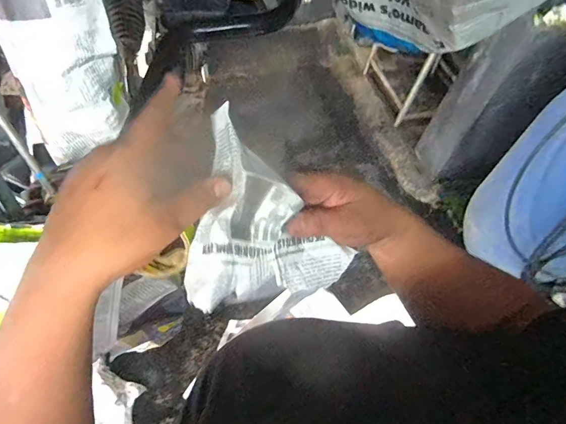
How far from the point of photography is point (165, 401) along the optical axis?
4.454 feet

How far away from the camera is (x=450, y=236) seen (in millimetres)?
2096

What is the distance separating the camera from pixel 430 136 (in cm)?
210.8

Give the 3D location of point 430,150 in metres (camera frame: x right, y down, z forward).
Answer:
(0.767, -0.323, 2.130)

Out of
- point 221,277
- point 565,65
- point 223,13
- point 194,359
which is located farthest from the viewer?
point 565,65

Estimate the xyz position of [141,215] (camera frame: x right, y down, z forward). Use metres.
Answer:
(-0.099, 0.003, 0.267)

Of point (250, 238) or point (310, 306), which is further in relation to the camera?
point (310, 306)

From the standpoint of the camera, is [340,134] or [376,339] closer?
[376,339]

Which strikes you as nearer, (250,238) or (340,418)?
(250,238)

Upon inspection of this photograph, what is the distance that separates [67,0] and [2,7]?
0.066 m

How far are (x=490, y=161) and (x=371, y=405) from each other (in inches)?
72.00

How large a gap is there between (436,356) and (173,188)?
1.186ft

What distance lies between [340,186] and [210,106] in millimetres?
2049

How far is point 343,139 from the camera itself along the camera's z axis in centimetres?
219.2

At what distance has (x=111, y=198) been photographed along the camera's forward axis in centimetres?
26.0

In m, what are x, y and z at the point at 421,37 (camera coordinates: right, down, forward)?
(0.150, -0.191, 0.443)

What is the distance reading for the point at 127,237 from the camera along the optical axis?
0.857 ft

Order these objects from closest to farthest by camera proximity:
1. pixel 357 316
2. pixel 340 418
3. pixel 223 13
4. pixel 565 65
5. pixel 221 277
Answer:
pixel 221 277 → pixel 340 418 → pixel 223 13 → pixel 357 316 → pixel 565 65

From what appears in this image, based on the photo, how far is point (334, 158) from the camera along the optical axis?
221.5cm

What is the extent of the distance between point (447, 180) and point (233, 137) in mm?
2000

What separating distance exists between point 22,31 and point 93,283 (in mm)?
319

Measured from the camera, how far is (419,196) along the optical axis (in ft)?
6.803

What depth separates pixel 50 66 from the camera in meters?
0.423
